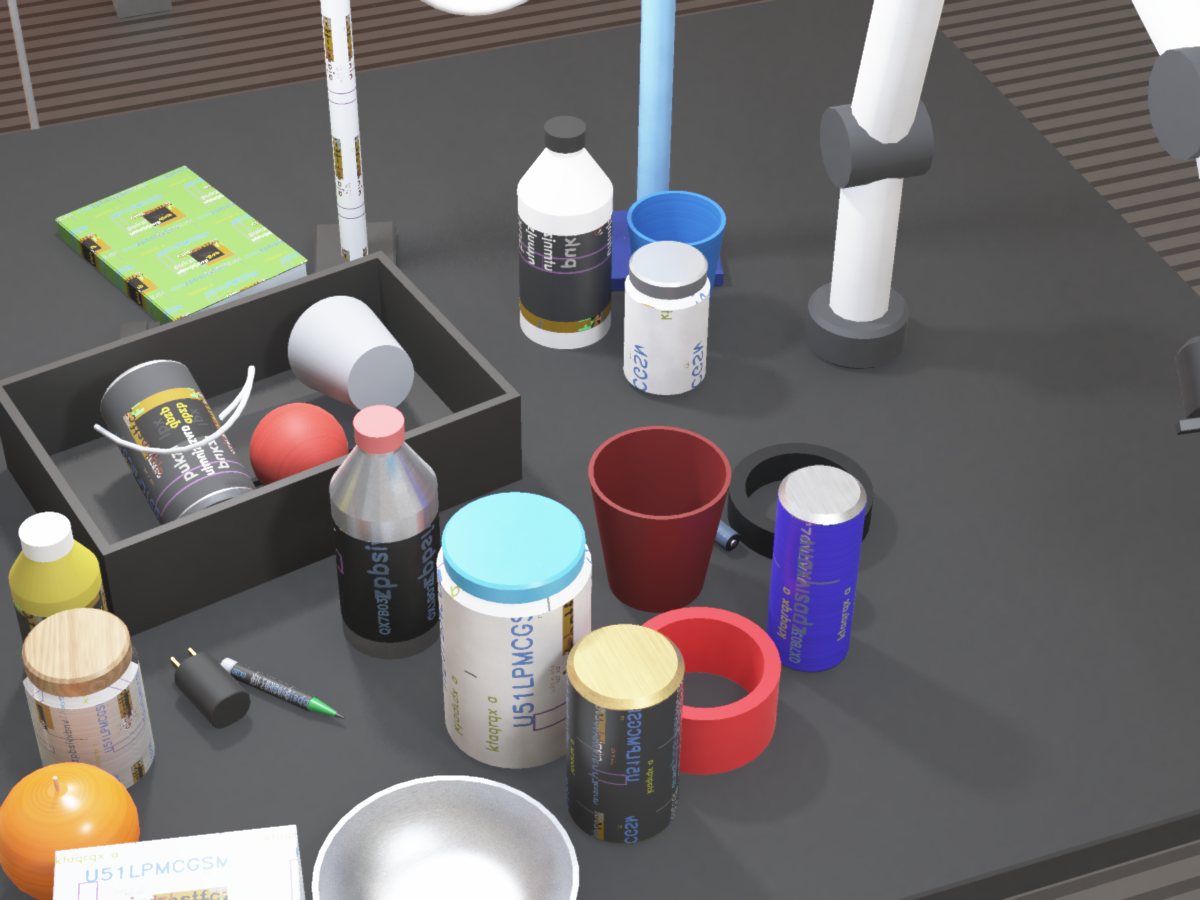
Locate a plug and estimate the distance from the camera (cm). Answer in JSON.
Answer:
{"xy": [211, 689], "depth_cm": 131.9}

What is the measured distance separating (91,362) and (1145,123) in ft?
8.089

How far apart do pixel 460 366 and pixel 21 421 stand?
30.0 centimetres

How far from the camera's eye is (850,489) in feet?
4.266

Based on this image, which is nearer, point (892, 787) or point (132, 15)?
point (892, 787)

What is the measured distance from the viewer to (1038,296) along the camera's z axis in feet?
5.511

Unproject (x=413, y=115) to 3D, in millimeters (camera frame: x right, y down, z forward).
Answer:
(-162, -290, 1875)

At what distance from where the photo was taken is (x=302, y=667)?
1.368 metres

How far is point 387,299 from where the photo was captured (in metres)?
1.594

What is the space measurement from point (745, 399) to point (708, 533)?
230 millimetres

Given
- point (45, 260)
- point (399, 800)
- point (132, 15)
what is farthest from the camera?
point (132, 15)

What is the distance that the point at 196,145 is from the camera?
6.019 feet

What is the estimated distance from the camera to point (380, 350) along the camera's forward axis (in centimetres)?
148.2

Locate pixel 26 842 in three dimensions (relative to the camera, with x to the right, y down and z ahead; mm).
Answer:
(-313, 214, 1182)

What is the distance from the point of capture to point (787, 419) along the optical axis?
1562 millimetres

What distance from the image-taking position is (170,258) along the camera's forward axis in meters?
1.680

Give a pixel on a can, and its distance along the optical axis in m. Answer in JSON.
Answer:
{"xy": [171, 422], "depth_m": 1.421}

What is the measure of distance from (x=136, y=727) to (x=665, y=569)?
1.124 feet

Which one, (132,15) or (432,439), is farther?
(132,15)
